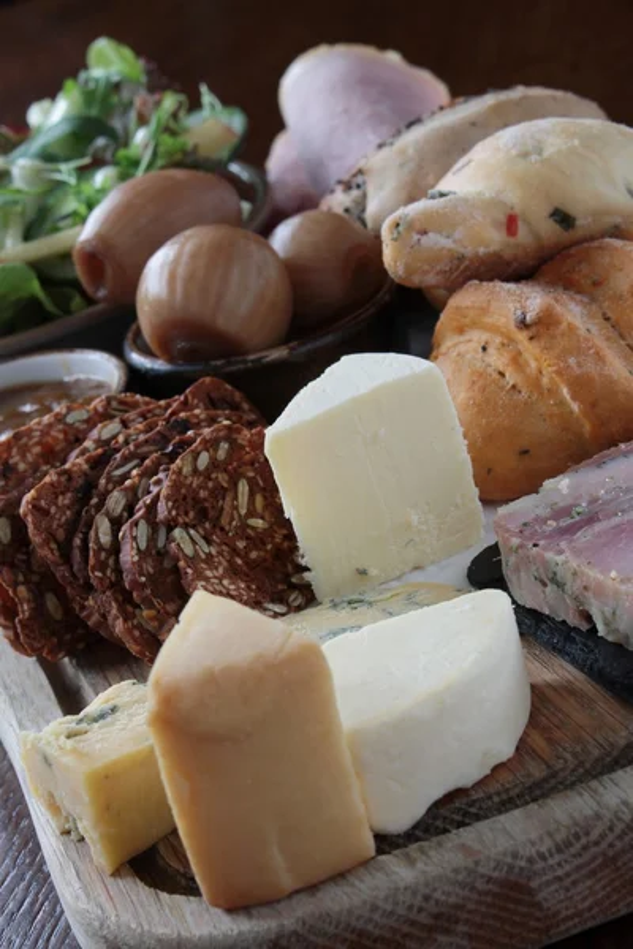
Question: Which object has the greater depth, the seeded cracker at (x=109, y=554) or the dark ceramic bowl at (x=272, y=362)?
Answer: dark ceramic bowl

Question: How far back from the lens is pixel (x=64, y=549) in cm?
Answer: 46.8

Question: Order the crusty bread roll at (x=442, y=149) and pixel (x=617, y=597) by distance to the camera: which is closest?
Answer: pixel (x=617, y=597)

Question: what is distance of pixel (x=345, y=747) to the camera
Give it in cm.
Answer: 37.3

